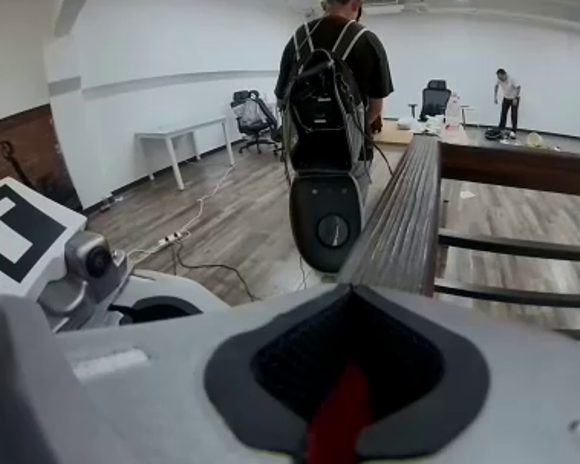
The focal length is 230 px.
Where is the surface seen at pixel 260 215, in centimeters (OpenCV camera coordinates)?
(-26.1, -14.6, 213.6)

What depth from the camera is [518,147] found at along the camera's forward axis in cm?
27.9

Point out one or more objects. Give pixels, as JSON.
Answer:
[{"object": "backpack", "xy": [334, 69]}]

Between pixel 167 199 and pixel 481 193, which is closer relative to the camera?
pixel 481 193

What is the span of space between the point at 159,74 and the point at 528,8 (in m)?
6.800

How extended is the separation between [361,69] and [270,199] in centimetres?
172.4

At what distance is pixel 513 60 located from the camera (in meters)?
2.386

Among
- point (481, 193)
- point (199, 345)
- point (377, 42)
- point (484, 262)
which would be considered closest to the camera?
point (199, 345)

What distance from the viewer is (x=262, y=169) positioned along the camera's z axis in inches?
122.16

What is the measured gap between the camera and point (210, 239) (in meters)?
1.912

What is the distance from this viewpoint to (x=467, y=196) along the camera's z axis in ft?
5.774

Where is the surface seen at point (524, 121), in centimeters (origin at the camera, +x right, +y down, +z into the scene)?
(475.8, -205.9, 285.5)

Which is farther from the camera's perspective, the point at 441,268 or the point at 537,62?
the point at 537,62

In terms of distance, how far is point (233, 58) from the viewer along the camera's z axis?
3.496 metres

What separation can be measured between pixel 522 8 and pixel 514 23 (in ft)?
1.226

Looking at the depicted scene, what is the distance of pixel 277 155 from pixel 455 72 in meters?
4.081

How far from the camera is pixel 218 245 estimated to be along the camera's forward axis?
1.828 meters

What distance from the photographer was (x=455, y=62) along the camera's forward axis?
3108 mm
